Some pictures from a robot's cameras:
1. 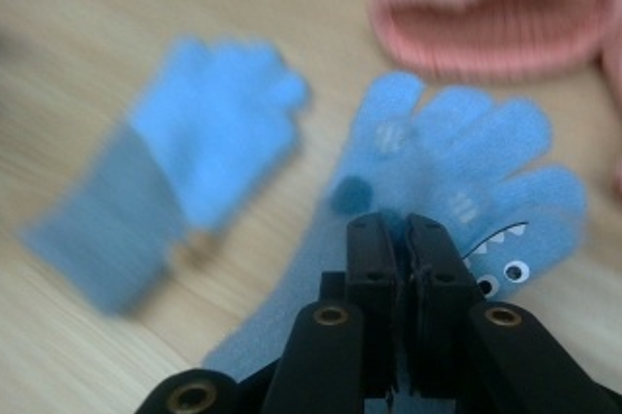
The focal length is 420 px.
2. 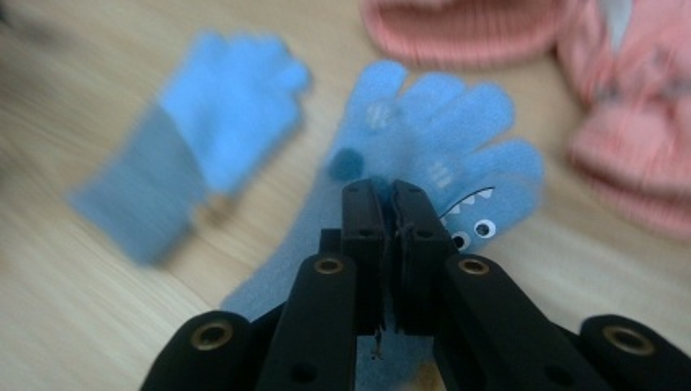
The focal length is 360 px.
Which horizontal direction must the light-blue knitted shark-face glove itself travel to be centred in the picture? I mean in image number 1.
right

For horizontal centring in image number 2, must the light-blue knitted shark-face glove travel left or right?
right

